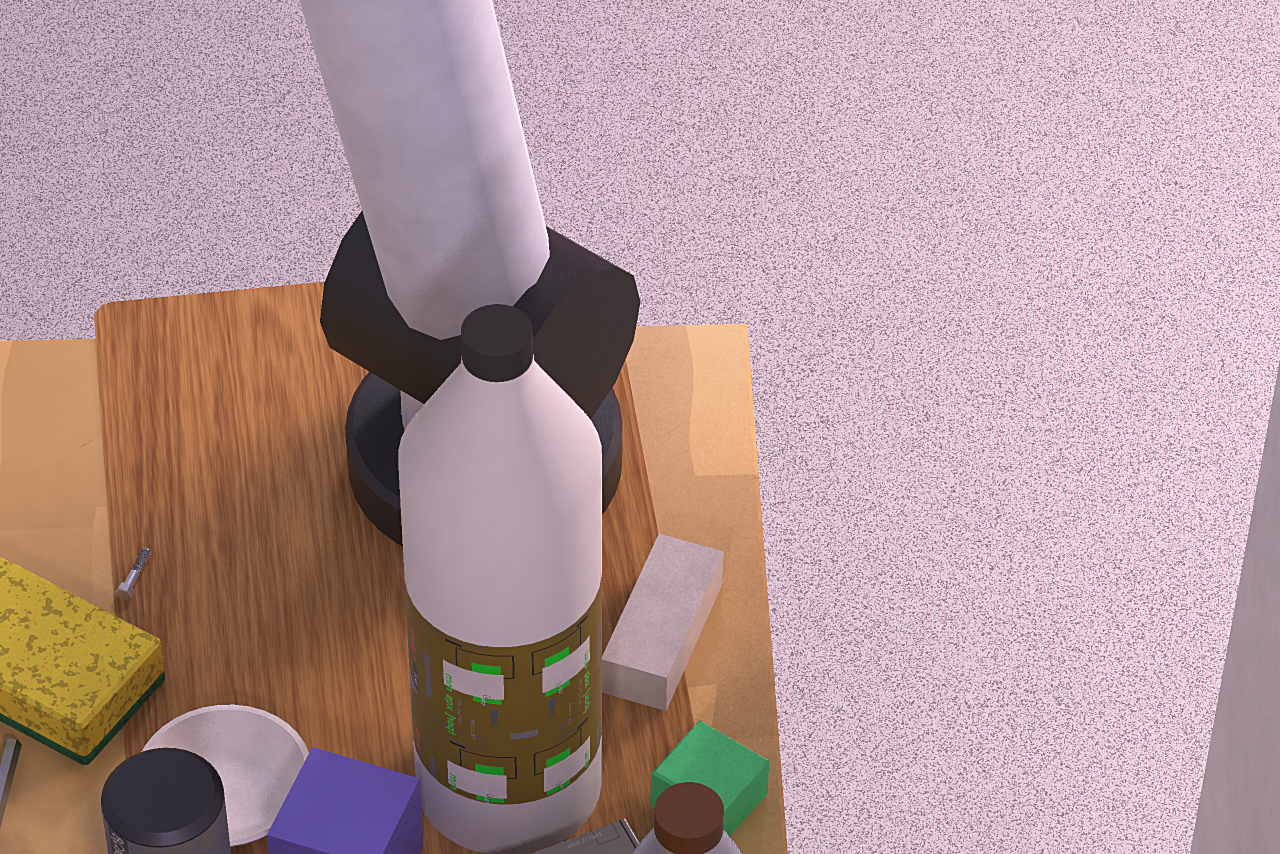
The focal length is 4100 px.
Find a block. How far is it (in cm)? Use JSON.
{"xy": [716, 771], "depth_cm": 190.9}
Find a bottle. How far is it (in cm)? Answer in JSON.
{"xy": [503, 596], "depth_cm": 177.0}
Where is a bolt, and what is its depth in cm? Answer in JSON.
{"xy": [133, 576], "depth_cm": 201.4}
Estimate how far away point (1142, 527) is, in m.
2.989
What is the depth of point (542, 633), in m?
1.795
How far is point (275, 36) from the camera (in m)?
3.333
